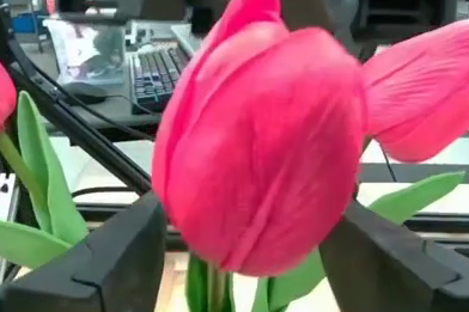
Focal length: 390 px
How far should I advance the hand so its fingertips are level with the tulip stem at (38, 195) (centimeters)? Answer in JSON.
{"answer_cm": 3.0}
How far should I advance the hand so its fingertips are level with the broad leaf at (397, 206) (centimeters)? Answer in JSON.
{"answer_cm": 1.9}
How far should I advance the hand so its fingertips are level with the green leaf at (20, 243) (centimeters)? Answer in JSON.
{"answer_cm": 0.9}
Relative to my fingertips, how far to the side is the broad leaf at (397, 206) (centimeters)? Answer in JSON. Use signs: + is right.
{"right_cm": 5.5}
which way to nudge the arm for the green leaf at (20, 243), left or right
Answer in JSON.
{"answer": "left"}
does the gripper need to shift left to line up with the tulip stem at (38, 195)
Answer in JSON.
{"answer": true}
